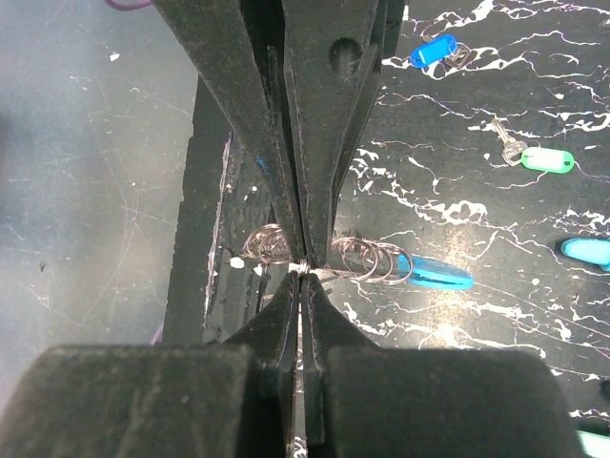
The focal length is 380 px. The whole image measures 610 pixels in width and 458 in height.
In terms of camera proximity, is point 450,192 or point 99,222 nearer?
point 450,192

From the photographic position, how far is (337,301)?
0.418m

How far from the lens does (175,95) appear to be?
0.477m

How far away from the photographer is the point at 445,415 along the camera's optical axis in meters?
0.030

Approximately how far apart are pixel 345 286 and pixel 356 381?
39.0 cm

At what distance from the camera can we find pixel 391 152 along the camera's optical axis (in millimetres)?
411

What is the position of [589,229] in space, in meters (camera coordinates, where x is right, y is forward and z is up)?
(0.280, 0.364, 0.003)

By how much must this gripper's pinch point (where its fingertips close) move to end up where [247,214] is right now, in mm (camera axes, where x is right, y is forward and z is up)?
(-68, 302, 42)

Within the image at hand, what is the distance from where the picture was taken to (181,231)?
1.529 feet

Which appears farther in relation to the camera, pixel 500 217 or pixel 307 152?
pixel 500 217

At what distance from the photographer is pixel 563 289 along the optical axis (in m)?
0.367

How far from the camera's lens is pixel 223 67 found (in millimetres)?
90

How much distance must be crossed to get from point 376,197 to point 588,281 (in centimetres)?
22.3

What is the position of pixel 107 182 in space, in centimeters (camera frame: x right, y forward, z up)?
(-26.4, 49.5, 6.7)

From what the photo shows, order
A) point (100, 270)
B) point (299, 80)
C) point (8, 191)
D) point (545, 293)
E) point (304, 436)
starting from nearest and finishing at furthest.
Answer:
point (304, 436), point (299, 80), point (545, 293), point (100, 270), point (8, 191)

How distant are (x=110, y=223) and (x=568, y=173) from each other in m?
0.538

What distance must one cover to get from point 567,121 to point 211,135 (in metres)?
0.391

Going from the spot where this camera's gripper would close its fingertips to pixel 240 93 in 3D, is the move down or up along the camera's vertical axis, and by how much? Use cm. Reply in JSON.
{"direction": "up", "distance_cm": 5.5}

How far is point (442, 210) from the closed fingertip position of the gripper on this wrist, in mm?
291

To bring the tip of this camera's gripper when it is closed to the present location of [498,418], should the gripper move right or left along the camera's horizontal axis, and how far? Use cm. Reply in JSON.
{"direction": "right", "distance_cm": 1.7}

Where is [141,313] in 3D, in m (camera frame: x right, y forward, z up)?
(-0.209, 0.475, -0.103)

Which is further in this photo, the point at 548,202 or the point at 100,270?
the point at 100,270

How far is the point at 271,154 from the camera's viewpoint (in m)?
0.108

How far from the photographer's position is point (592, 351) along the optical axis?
35.9 cm

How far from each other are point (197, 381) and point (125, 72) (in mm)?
567

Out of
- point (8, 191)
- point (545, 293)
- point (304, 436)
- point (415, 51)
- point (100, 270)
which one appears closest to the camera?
point (304, 436)

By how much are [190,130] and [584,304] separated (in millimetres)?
476
